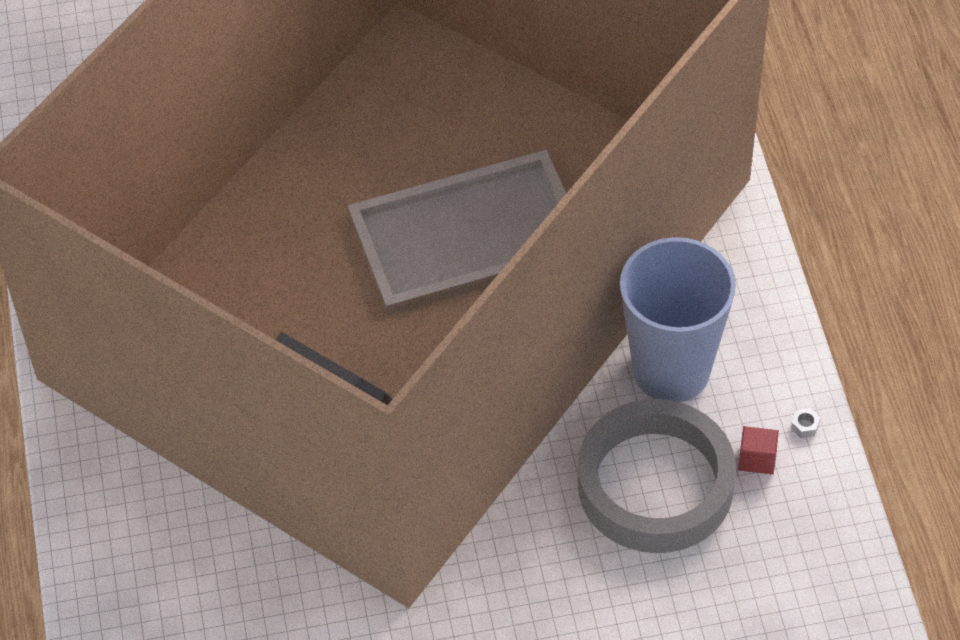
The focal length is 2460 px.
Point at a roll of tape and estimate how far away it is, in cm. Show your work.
Pixel: (662, 423)
Edge pixels: (578, 476), (734, 476)
Apparent size = 734 - 578 = 156 px
Real size ≈ 9.7 cm
Depth = focal length · real size / apparent size = 2460 · 9.7 / 156 = 153.0 cm
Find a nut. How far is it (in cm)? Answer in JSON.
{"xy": [805, 416], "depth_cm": 156.9}
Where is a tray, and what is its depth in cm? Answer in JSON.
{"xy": [453, 229], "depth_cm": 165.8}
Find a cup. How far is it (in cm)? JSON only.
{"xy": [675, 299], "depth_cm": 157.6}
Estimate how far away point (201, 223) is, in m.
1.670
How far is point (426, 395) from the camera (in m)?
1.354
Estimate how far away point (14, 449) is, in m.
2.367
